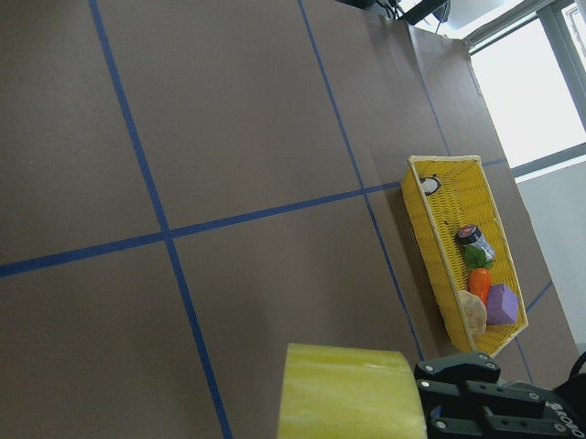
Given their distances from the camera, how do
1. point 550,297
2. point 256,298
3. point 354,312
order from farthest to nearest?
point 550,297 > point 354,312 > point 256,298

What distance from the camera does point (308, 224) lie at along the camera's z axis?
0.632m

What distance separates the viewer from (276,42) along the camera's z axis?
0.698 m

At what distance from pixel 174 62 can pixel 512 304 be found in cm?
78.9

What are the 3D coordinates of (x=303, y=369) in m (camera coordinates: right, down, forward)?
(0.004, 0.055, 0.157)

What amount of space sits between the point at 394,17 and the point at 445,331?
2.755 feet

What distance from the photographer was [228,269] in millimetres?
515

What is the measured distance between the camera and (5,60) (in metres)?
0.406

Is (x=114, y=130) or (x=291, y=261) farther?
(x=291, y=261)

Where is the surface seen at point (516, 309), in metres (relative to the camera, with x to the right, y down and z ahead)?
(0.467, 0.185, 0.886)

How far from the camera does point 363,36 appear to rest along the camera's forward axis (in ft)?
2.983

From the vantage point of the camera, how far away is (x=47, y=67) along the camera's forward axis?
43.2 cm

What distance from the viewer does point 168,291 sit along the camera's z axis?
456mm

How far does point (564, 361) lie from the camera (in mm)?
1182

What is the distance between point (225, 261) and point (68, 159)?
0.202 metres

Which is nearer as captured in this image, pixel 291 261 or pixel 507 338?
pixel 291 261

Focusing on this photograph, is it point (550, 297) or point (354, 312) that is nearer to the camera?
point (354, 312)

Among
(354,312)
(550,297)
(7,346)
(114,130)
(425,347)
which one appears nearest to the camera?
(7,346)

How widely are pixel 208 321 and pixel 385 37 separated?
2.602 ft

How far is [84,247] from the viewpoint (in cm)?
41.0

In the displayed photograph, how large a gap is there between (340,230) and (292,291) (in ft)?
0.496

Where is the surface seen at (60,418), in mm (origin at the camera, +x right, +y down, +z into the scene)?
(-197, 167, 359)

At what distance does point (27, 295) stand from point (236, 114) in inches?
13.66
